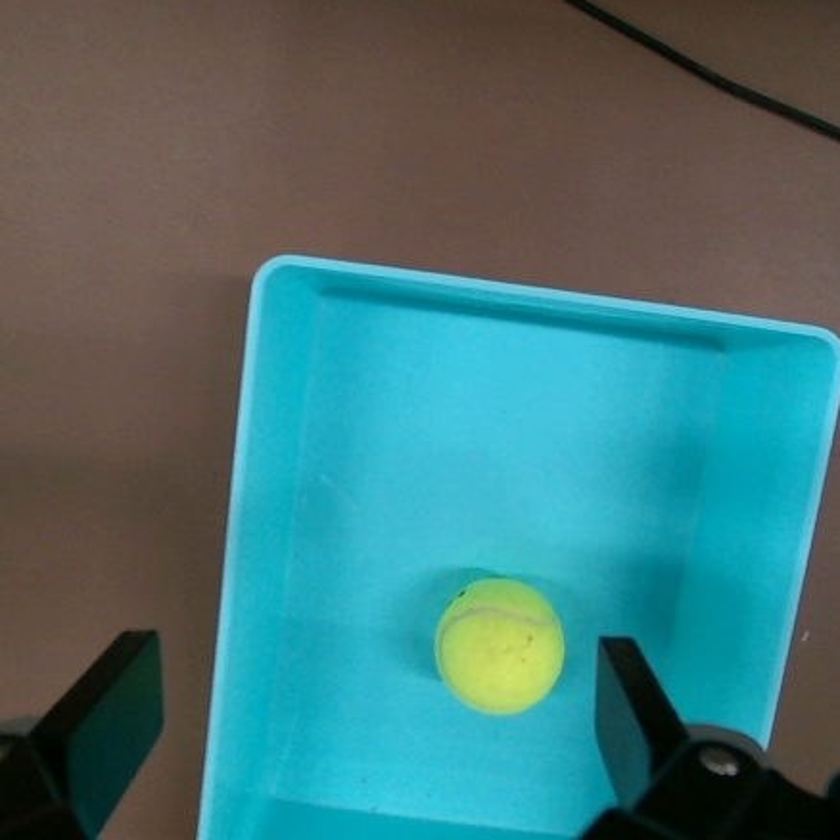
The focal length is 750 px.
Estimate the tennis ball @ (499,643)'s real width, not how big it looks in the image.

6.2 centimetres.

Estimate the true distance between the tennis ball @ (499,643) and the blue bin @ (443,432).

11.2 centimetres.

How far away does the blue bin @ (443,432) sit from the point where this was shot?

40.0 centimetres.

